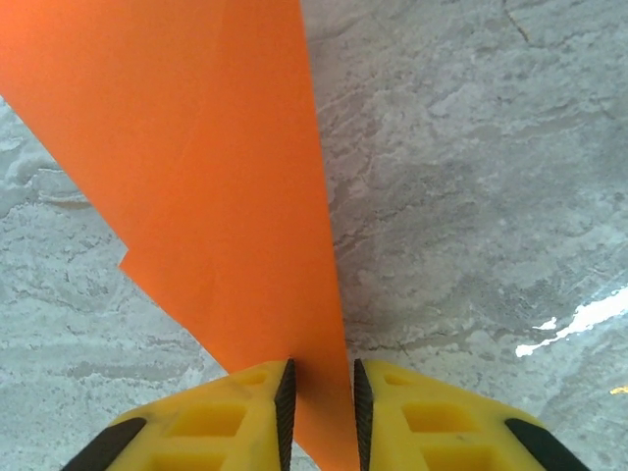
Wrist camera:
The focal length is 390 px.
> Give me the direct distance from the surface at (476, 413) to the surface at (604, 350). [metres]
0.052 metres.
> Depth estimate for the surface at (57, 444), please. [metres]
0.136 metres.
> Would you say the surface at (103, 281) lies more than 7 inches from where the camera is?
No.
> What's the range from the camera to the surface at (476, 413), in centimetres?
6.3 centimetres.
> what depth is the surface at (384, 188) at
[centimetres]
10.2 centimetres.
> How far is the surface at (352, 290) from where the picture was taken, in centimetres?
10.6 centimetres.
